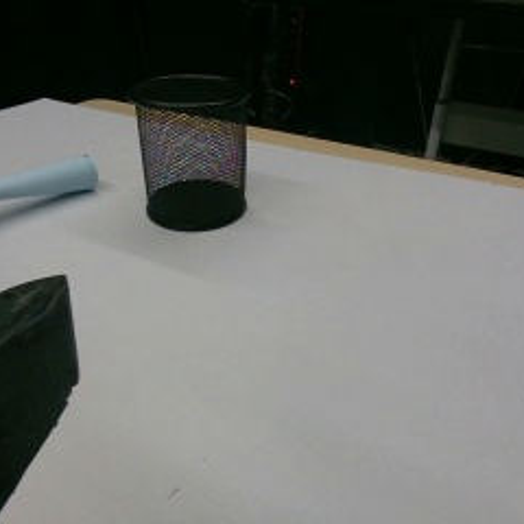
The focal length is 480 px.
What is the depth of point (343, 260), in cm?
33.5
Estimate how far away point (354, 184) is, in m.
0.440
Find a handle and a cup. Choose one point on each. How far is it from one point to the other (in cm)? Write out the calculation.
Handle: at (68, 175), depth ≈ 40.0 cm
Cup: at (191, 105), depth ≈ 31.1 cm
Gap across the image ≈ 12.1 cm
Depth gap = 40.0 - 31.1 = 8.9 cm
Distance = √(gap across the image² + depth gap²) = √(12.1² + 8.9²) = 15.0 cm
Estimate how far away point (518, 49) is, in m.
1.553
